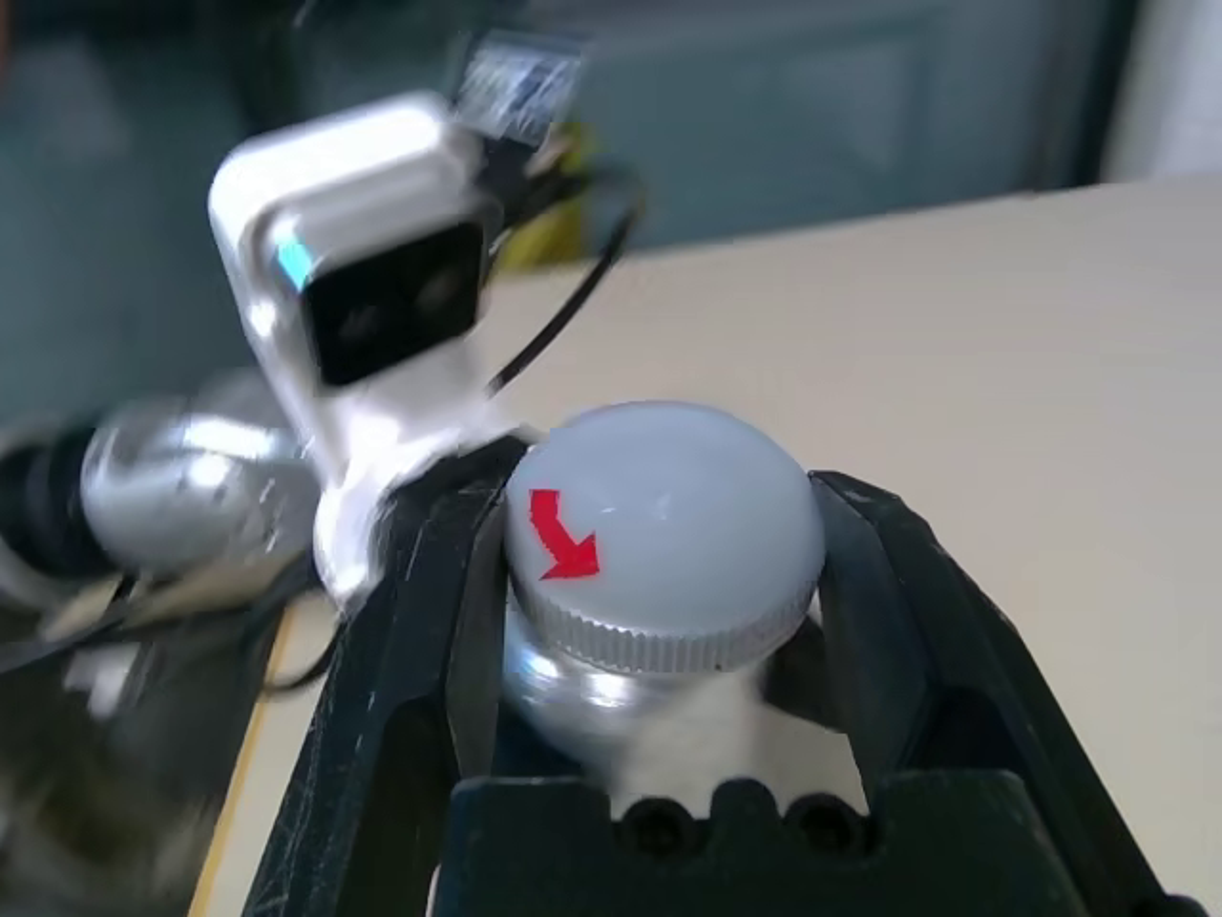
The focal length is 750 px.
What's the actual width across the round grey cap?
around 1.9 inches
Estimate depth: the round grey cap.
around 4.4 inches
